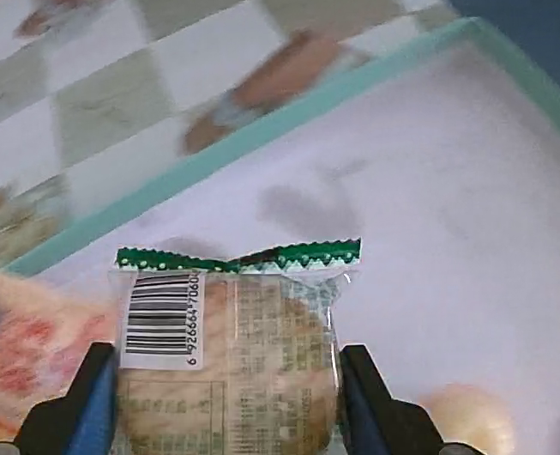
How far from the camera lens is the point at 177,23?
0.286 meters

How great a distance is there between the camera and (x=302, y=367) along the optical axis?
10.8cm

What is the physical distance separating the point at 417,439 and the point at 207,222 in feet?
0.515

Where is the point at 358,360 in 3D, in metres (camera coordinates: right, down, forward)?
(0.017, 0.028, 0.108)

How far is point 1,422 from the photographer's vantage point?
0.533ft

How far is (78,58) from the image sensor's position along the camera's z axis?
0.952ft

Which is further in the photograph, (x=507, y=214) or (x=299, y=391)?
(x=507, y=214)

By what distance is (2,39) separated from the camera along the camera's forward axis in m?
0.316

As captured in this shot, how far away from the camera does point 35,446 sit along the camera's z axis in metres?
0.075

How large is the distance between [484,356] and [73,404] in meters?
0.149

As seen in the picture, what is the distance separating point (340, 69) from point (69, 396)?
203mm

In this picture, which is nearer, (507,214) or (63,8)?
(507,214)

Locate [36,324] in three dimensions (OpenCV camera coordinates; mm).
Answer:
(-91, 37, 182)

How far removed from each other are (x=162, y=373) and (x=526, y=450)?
0.456 feet

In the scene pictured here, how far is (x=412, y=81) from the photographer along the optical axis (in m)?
0.228

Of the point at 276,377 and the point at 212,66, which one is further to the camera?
the point at 212,66

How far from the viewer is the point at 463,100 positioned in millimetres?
229

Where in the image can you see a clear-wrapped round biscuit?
(231, 383)
